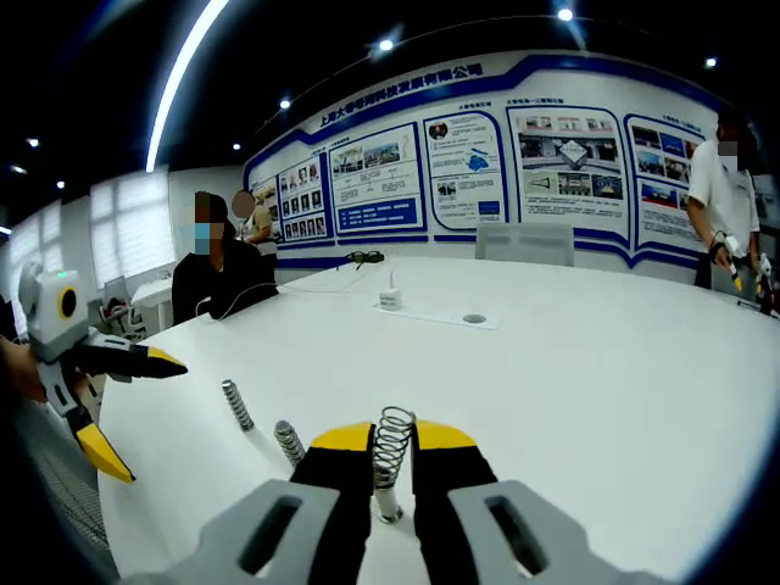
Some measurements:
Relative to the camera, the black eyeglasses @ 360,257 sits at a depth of 1118 mm.
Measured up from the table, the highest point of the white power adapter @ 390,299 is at 41 mm.
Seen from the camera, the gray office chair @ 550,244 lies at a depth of 864 mm.
